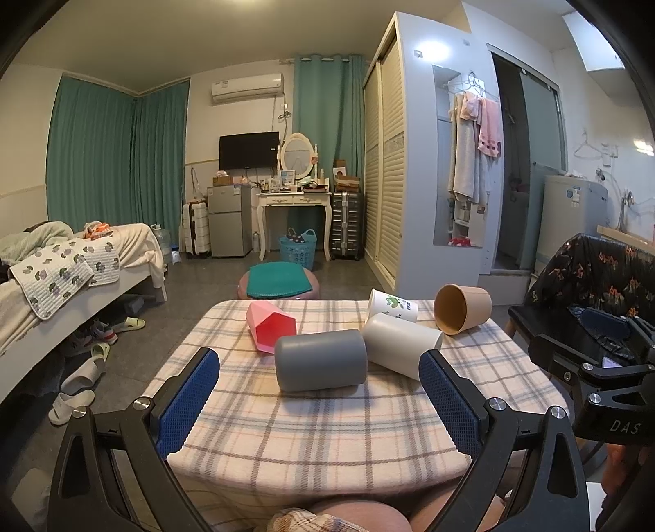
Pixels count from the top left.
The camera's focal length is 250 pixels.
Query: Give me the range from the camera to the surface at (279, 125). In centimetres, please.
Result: 250 cm
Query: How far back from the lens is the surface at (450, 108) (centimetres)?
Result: 112 cm
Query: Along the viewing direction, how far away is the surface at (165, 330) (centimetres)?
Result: 128 cm
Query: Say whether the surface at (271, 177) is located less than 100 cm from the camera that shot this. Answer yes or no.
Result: no
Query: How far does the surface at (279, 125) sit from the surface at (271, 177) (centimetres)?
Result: 65 cm
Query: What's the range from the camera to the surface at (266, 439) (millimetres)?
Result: 218 mm
